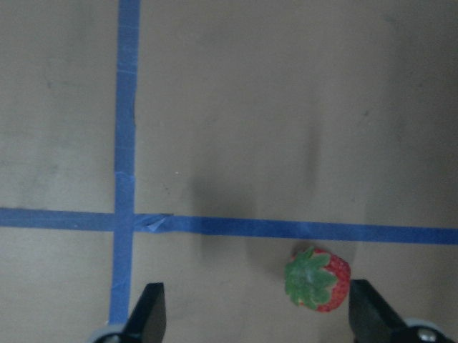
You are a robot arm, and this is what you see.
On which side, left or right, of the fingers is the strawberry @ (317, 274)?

right

